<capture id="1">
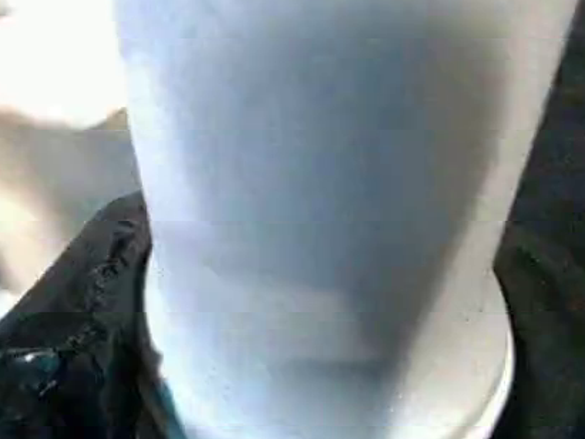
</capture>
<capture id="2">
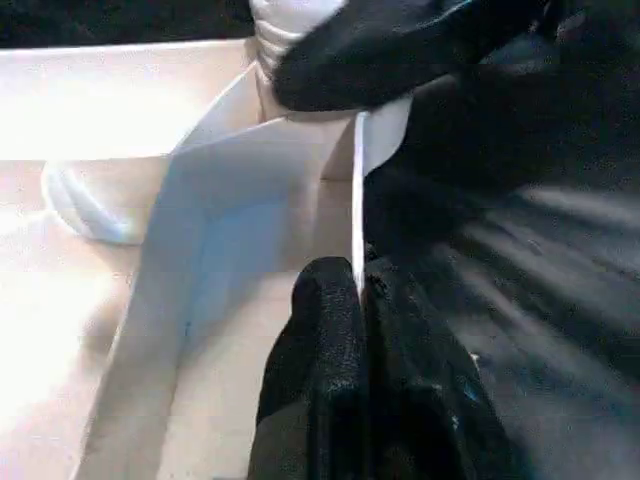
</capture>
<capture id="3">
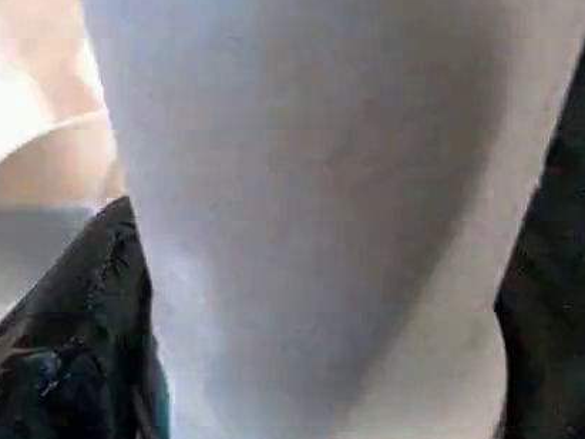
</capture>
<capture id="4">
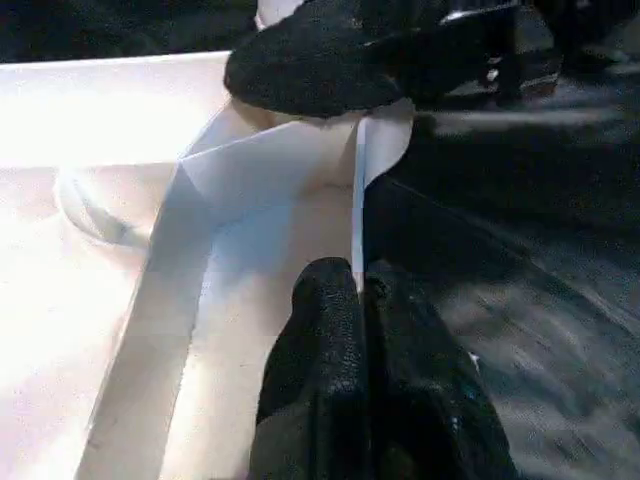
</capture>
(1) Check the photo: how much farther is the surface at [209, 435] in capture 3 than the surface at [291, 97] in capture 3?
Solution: 3.4 cm.
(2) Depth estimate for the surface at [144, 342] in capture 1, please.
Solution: 7.8 cm.
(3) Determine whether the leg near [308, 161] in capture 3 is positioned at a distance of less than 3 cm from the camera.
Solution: No.
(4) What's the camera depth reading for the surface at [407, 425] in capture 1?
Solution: 7.4 cm.
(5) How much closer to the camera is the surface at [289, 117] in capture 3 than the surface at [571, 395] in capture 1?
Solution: 2.1 cm.
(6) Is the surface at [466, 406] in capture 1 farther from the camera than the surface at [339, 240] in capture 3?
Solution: Yes.
